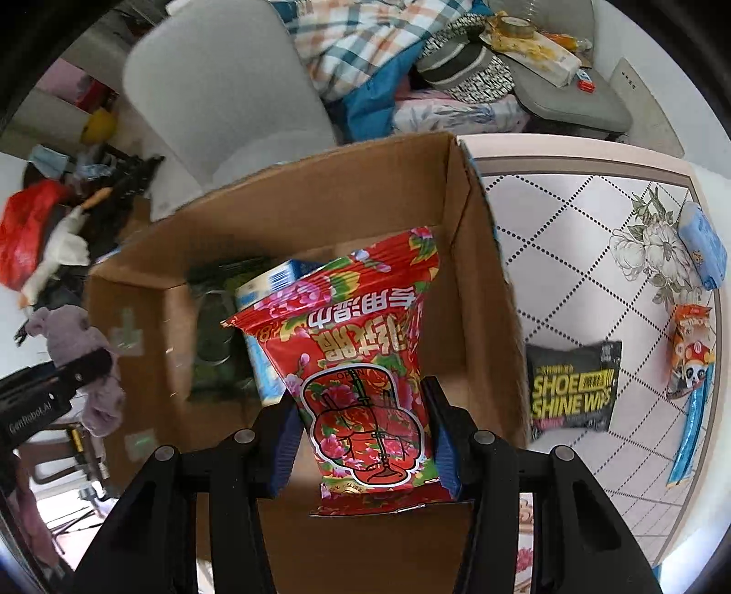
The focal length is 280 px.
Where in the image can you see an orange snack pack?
(689, 347)

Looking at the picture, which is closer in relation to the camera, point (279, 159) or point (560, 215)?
point (560, 215)

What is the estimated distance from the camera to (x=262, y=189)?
13.5cm

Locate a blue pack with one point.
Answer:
(703,247)

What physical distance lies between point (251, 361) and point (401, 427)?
0.134 m

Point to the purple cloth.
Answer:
(78,338)

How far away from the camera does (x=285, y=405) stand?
0.094m

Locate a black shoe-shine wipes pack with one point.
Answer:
[573, 389]

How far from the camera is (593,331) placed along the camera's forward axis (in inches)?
7.02

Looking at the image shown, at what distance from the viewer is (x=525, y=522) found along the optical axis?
0.579ft

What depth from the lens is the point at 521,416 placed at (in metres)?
0.092

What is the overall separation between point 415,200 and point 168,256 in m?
0.193

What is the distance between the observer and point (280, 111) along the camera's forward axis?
0.477 m

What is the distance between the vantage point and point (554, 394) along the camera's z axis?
0.166 metres

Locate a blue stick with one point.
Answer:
(689, 439)

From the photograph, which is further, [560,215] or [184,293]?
[184,293]

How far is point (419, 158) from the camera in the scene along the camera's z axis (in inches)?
4.88

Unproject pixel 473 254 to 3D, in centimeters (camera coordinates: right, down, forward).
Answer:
(5.5, -2.8, 13.1)

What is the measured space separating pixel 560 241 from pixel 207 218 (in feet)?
0.869

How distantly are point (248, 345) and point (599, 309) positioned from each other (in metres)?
0.286

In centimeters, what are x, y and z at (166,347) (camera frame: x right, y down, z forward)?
(-22.1, 4.2, 25.9)

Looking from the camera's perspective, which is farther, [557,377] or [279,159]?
[279,159]

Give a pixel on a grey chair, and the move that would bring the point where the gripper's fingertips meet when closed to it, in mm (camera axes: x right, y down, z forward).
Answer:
(219, 92), offset (-296, -488, 264)
